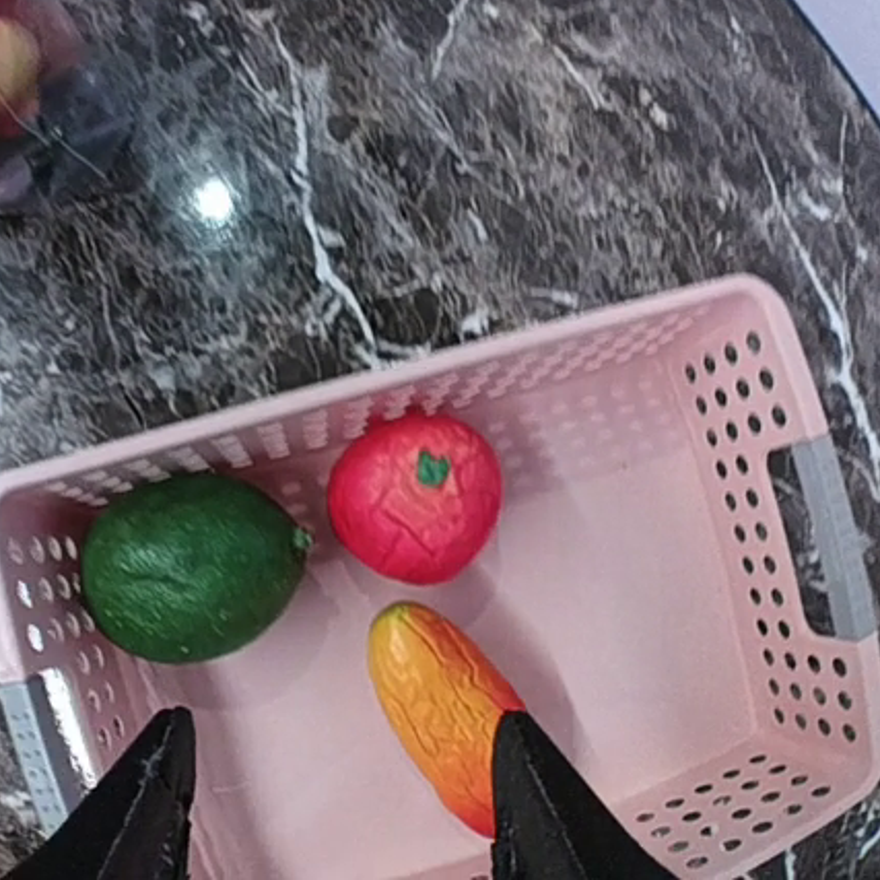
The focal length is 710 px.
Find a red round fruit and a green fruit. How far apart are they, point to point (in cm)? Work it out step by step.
Red round fruit: pixel (417, 487), depth ≈ 22.7 cm
Green fruit: pixel (192, 561), depth ≈ 21.5 cm
Offset across the image ≈ 7.5 cm
Depth offset = 22.7 - 21.5 = 1.2 cm
Total distance = sqrt(offset across the image^2 + depth offset^2) = sqrt(7.5^2 + 1.2^2) = 7.6 cm
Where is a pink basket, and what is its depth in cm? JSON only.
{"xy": [633, 592], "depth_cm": 28.1}
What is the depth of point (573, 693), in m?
0.271
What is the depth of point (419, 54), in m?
0.337
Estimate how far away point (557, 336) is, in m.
0.219
